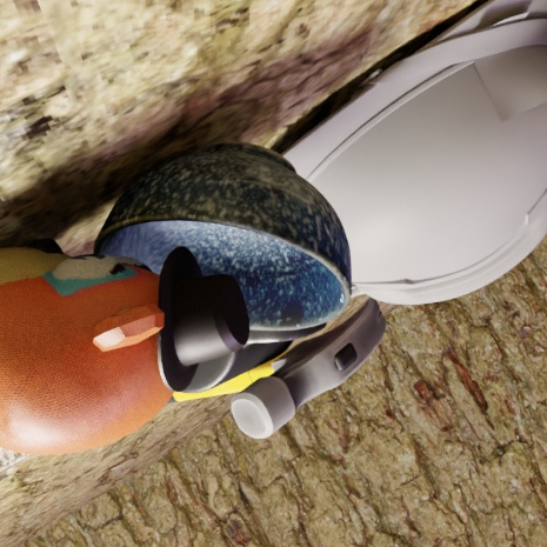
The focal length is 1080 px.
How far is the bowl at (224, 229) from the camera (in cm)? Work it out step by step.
Edge pixels: (134, 180), (349, 300)
Real size: about 11.2 cm
Size in pixels = sqrt((349 - 134)^2 + (300 - 180)^2) = 246 px
Depth = focal length * real size / size in pixels = 1080 * 11.2 / 246 = 49.2 cm
